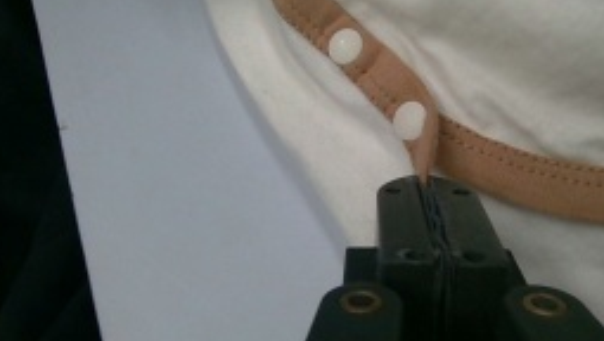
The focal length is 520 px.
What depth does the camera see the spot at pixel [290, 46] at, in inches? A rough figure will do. Its depth is about 5 inches.
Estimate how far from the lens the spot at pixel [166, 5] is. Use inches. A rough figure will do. Depth: 7 inches.
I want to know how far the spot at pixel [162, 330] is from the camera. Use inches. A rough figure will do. Somewhere near 6 inches.
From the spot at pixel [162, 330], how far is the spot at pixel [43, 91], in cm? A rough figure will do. Straight line: 18 centimeters.
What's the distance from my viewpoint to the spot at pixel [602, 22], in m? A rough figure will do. Looks like 0.10 meters.
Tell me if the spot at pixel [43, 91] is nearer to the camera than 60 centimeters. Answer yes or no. yes
